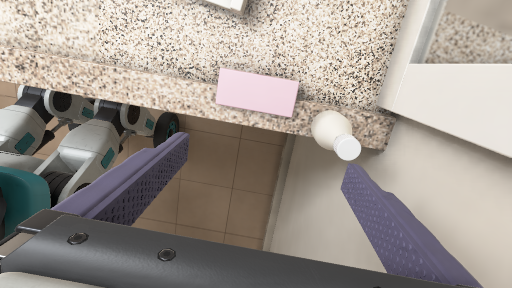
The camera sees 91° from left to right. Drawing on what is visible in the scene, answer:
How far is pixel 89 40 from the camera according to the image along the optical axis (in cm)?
36.6

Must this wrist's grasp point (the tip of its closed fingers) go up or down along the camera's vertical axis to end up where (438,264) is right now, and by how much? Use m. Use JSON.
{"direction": "down", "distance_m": 0.033}

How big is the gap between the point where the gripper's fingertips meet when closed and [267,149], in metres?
1.14

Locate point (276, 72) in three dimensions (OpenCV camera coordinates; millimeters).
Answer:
(30, -103, 366)

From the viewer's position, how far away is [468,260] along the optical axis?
0.683 feet

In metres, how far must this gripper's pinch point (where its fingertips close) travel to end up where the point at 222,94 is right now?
0.17

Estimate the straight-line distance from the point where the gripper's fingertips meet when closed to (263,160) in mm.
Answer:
1166

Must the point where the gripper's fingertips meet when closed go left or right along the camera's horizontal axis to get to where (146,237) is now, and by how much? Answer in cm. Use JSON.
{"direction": "left", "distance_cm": 4.0}

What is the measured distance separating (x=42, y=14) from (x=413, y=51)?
19.63 inches

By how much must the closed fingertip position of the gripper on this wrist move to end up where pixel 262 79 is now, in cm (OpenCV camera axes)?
(0.0, -10.2, 13.5)

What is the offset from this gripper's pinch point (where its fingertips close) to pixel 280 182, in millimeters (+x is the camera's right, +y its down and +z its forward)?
(119, 186, 1109)

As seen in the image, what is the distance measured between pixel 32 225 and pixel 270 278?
0.08 metres

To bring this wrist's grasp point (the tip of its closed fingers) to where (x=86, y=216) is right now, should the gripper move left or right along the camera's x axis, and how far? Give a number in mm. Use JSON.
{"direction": "left", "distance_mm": 70}

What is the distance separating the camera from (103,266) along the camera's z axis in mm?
61

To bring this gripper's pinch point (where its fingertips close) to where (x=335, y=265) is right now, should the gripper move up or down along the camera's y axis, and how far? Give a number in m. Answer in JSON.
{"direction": "down", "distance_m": 0.021}

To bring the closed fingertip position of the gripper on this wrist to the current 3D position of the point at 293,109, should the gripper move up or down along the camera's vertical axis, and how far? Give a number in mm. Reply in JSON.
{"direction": "up", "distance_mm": 63}

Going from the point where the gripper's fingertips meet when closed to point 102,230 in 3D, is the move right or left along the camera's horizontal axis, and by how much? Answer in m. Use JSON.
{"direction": "left", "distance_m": 0.052}

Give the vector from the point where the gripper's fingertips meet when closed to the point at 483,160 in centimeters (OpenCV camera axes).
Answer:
(18.1, -0.1, 0.3)

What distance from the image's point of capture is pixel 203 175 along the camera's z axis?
4.646ft

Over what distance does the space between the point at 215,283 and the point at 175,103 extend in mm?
336
